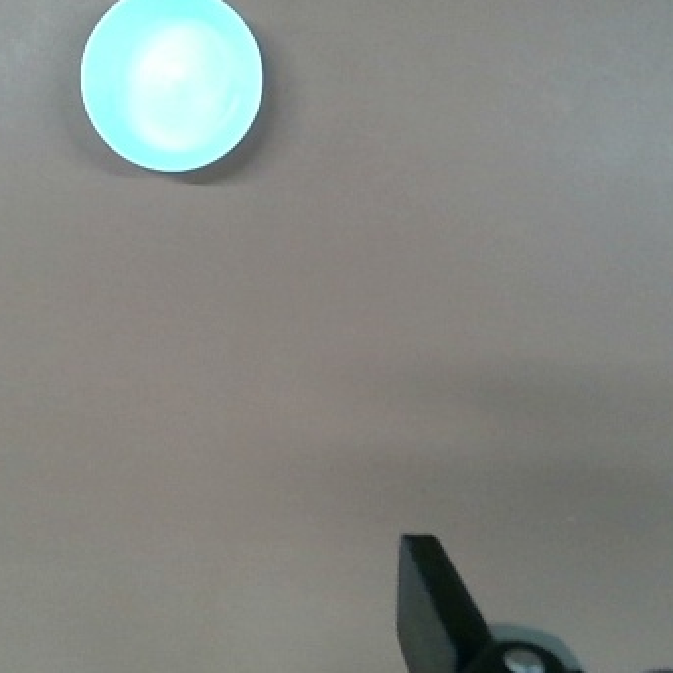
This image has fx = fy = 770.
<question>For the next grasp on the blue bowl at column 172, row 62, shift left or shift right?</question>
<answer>left</answer>
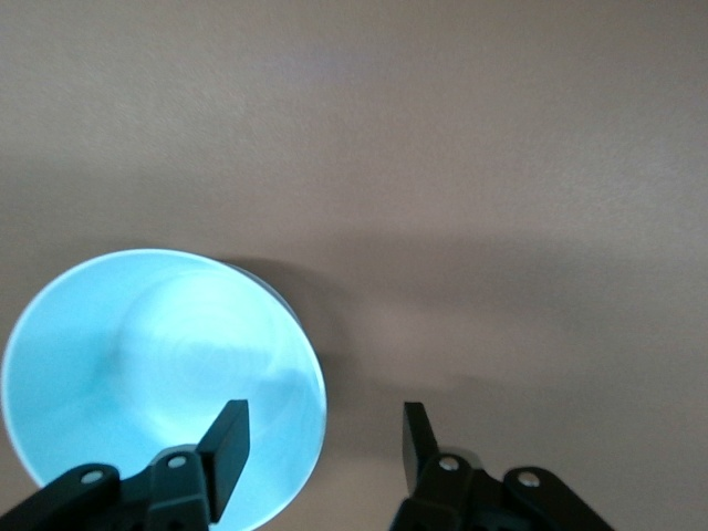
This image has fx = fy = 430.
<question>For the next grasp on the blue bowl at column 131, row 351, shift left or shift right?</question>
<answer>left</answer>
